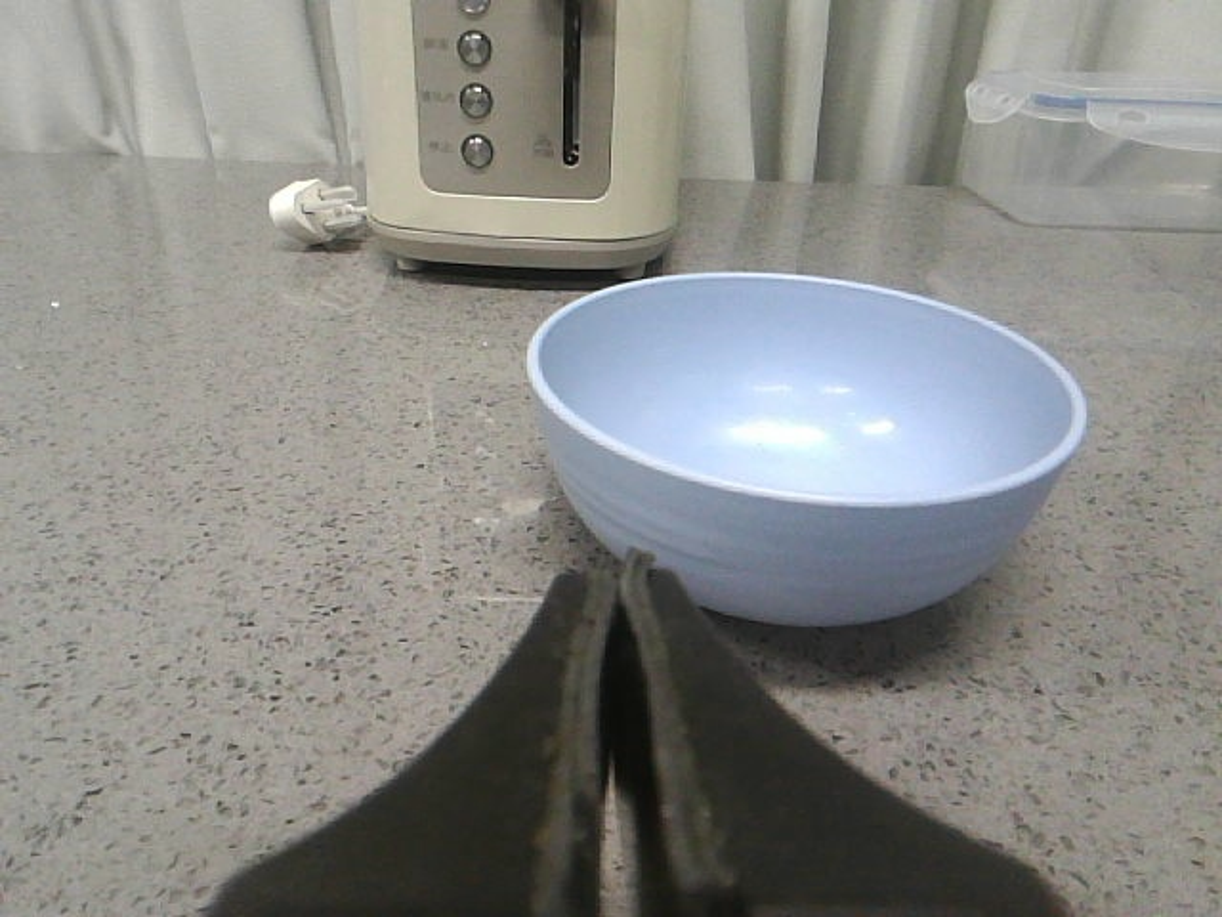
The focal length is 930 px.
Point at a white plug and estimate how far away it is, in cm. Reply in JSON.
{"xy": [316, 211], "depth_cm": 46.9}
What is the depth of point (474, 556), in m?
0.25
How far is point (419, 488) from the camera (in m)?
0.28
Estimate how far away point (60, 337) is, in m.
0.37
